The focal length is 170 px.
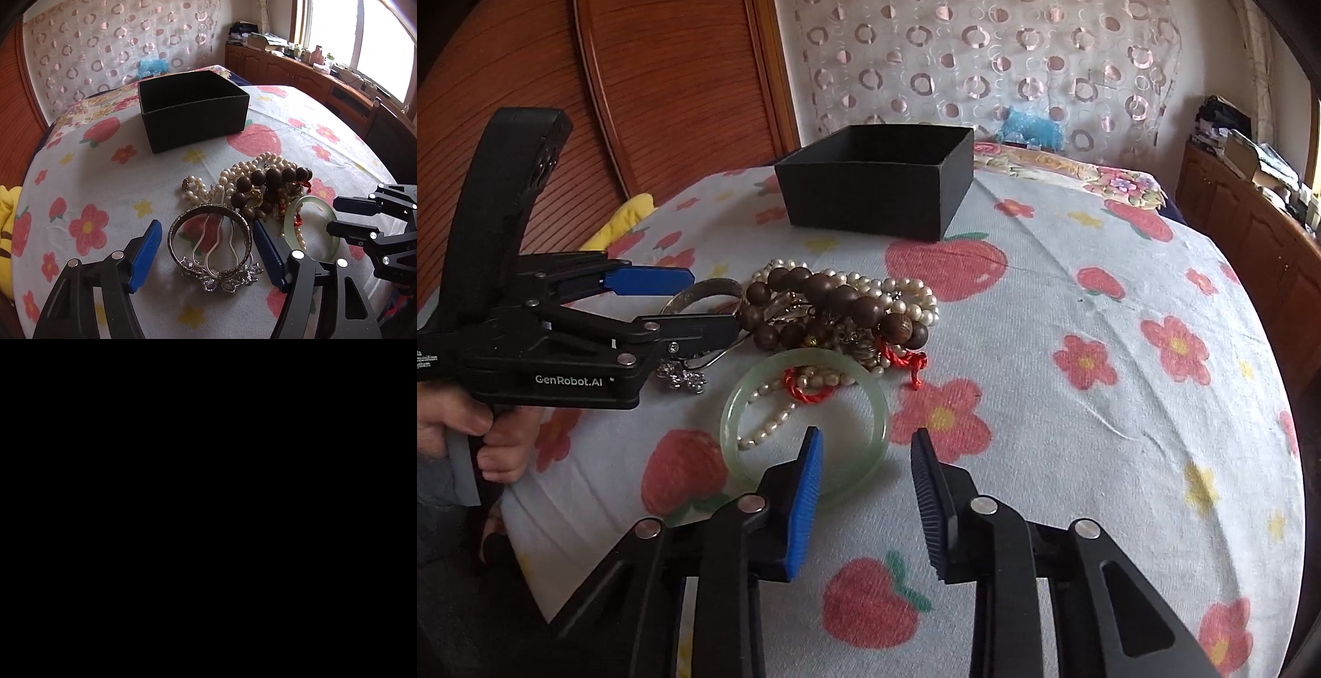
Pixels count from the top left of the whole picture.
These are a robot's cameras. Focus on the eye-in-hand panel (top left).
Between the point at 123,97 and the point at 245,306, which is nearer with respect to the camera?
the point at 245,306

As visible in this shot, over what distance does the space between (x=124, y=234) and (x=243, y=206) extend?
10.9 cm

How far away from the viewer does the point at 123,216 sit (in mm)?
141

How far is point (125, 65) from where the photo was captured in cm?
147.7

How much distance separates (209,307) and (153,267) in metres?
0.055

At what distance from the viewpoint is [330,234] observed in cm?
11.6

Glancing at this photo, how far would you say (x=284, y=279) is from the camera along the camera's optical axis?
58 mm

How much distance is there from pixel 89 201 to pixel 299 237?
22.1 centimetres

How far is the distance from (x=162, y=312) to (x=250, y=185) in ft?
0.412

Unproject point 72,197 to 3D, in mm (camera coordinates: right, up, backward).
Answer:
(-168, -31, -150)

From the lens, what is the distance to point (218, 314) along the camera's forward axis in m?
0.087

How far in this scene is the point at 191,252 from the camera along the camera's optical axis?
0.394ft

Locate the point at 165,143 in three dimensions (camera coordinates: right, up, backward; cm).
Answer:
(-4.9, 3.0, -18.5)

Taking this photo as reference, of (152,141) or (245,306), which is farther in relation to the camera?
(152,141)

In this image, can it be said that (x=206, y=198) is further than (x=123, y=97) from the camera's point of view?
No

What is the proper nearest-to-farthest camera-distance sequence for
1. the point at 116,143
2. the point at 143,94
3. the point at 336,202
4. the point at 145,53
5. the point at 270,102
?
the point at 336,202 < the point at 116,143 < the point at 143,94 < the point at 270,102 < the point at 145,53

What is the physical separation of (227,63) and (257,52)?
61.9 cm

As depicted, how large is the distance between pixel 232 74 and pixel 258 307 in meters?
1.461

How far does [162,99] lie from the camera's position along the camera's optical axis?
0.254 meters

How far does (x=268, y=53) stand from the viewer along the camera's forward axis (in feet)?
4.194

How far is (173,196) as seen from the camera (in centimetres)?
15.7

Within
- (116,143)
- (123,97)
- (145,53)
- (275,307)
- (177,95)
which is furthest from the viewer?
(145,53)

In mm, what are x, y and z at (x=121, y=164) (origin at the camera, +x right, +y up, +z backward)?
(-107, 8, -185)
